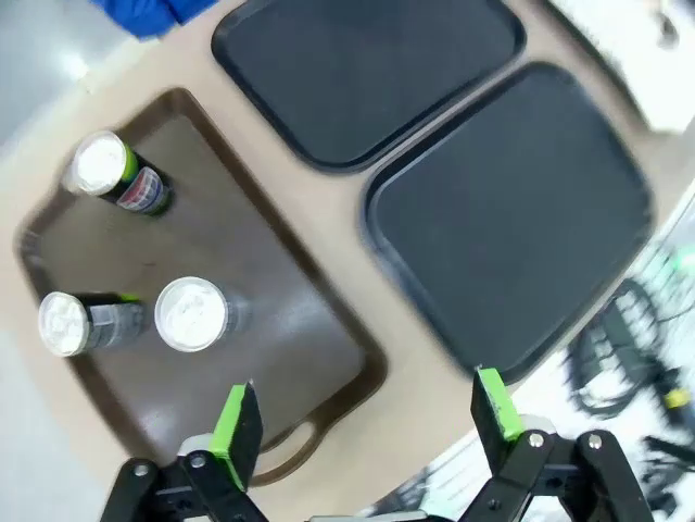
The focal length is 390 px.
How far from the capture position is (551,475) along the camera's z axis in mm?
84

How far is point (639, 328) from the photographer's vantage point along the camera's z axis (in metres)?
0.568

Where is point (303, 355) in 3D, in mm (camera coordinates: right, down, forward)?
(-51, 73, 379)

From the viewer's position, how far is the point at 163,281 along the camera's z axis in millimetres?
371

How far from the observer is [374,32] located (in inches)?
15.59

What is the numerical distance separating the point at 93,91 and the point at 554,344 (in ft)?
2.075

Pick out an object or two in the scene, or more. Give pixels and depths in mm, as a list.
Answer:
- cans (193, 317): 258 mm

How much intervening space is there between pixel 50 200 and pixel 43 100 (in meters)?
0.167

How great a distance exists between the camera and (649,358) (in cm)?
56.4

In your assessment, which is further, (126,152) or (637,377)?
(637,377)

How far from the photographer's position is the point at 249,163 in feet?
1.263

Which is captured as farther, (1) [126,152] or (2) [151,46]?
(2) [151,46]

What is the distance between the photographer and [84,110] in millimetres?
374

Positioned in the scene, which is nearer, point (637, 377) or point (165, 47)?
point (165, 47)

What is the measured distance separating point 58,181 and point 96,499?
0.389m

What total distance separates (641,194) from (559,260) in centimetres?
17.2

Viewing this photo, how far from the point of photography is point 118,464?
1.179 feet

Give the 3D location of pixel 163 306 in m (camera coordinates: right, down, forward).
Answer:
(-0.136, 0.018, 0.256)
